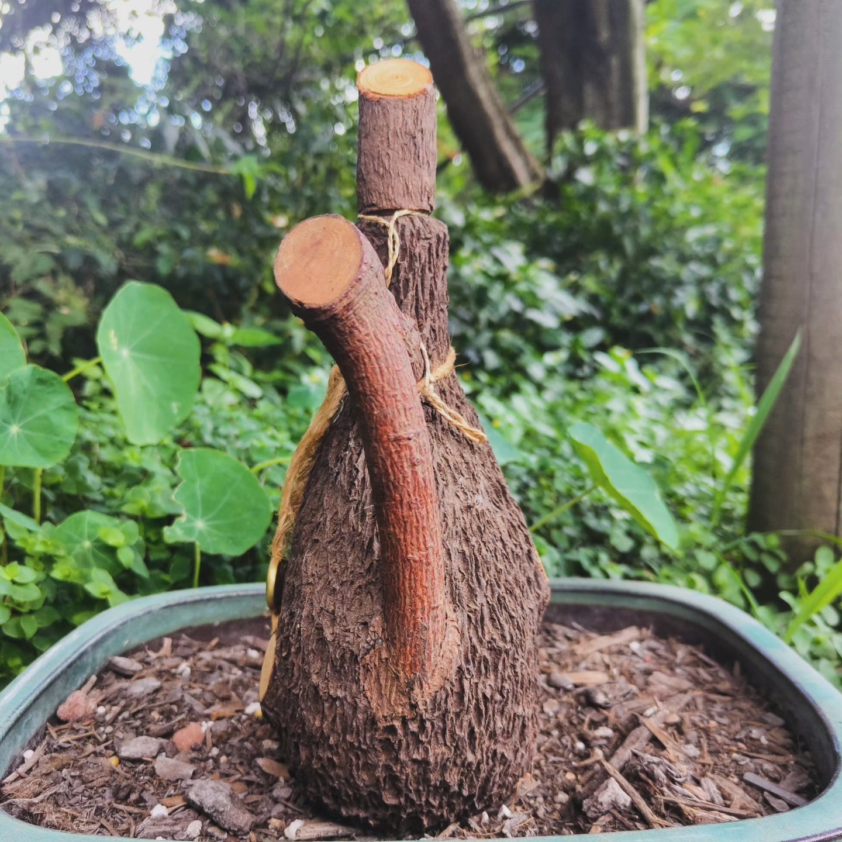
real length of the cut branch stub @ (386, 421) (cm):
14.3
est. distance the nasturtium leaf @ (149, 359) to the cut branch stub @ (386, 421) (cm):
25.2
length estimate for the nasturtium leaf @ (149, 359) (cm):
8.4
front-most of the cut branch stub @ (386, 421), the grass blade @ (756, 424):
cut branch stub
